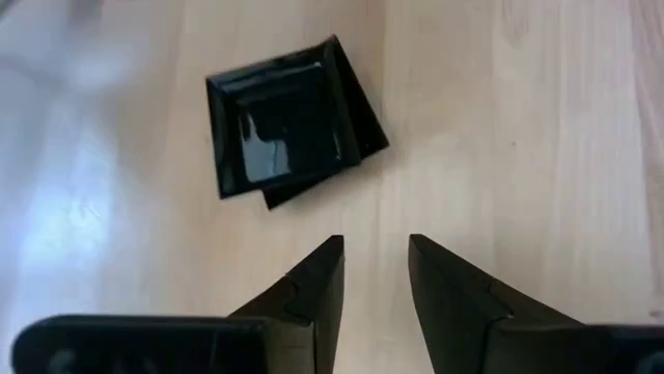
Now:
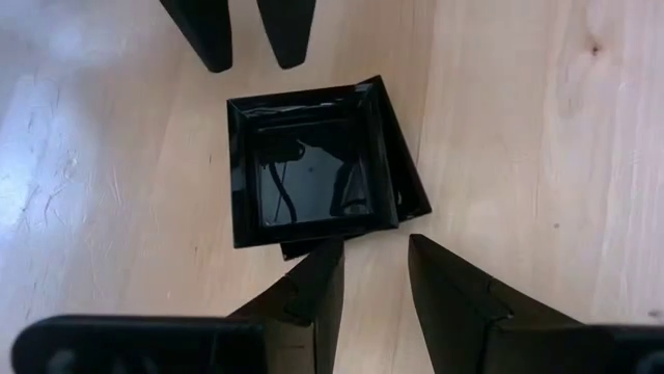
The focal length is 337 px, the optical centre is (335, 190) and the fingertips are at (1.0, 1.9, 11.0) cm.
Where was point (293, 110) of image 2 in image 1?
[264, 79]
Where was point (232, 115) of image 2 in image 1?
[211, 92]
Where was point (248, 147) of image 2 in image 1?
[229, 116]
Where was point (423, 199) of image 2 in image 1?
[383, 138]
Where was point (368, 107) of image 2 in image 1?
[328, 67]
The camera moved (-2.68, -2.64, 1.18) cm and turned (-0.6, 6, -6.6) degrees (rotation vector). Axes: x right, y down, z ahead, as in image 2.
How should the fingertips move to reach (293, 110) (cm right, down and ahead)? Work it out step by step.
In image 1: (264, 79)
Lens distortion: small
Without the rotation = (264, 79) rotated by (0.6, -6, 6.6) degrees = (240, 62)
Shift in x = 240 - 293 = -53 px
Pixels from centre = 240 - 335 = -95 px
Depth = (focal length * move right - pixels from centre * move ahead) / shift = (337 * (-2.68) - (-95) * 1.18) / (-53) = (-903.16 - (-112.1)) / (-53) = -791.06 / (-53) = 14.9 cm
Right of the camera = (x - centre x) * depth / focal length = (293 - 335) * 14.9 / 337 = -1.9 cm
Down from the camera = (y - centre y) * depth / focal length = (110 - 190) * 14.9 / 337 = -3.5 cm
From the fingertips = (right, down, depth) - fingertips = (-1.9, -3.5, 14.9) - (1.0, 1.9, 11.0) = (-2.9, -5.4, 3.9) cm
Between the fingers? no
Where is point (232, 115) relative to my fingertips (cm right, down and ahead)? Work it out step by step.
In image 1: (211, 92)
Lens distortion: small
Without the rotation = (211, 92) rotated by (0.6, -6, 6.6) degrees = (182, 67)
Shift in x = 182 - 232 = -50 px
Pixels from centre = 182 - 335 = -153 px
Depth = (focal length * move right - pixels from centre * move ahead) / shift = (337 * (-2.68) - (-153) * 1.18) / (-50) = (-903.16 - (-180.54)) / (-50) = -722.62 / (-50) = 14.5 cm
Right of the camera = (x - centre x) * depth / focal length = (232 - 335) * 14.5 / 337 = -4.4 cm
Down from the camera = (y - centre y) * depth / focal length = (115 - 190) * 14.5 / 337 = -3.2 cm
From the fingertips = (right, down, depth) - fingertips = (-4.4, -3.2, 14.5) - (1.0, 1.9, 11.0) = (-5.4, -5.1, 3.5) cm
Between the fingers? no
